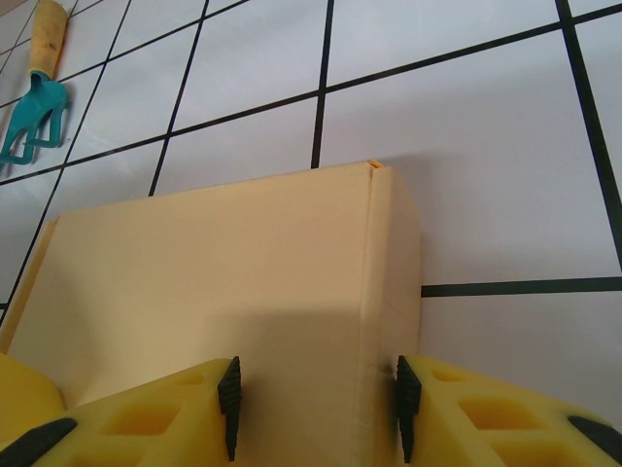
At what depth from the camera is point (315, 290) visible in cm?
9.5

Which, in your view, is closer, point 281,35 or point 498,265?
point 498,265

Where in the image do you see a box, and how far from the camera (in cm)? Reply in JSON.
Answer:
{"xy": [215, 264], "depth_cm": 11.2}

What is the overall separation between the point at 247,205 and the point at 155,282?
0.125 feet

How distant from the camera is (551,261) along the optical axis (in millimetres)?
113

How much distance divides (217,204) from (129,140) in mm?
158

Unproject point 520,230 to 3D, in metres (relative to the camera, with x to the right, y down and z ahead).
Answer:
(0.066, -0.002, 0.120)

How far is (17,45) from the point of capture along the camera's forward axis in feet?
1.408

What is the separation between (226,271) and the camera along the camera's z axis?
109 mm

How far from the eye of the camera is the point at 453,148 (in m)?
0.141

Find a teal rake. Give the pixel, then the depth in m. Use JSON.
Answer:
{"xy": [29, 121], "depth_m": 0.312}

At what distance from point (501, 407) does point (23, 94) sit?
0.450 m

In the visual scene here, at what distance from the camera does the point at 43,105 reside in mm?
310

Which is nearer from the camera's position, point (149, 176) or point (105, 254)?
point (105, 254)

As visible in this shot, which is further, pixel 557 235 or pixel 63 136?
pixel 63 136

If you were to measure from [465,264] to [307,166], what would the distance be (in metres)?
0.079

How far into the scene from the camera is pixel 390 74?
169 mm

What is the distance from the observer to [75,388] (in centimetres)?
11.9

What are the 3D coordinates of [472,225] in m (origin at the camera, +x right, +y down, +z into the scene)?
(0.054, -0.004, 0.127)
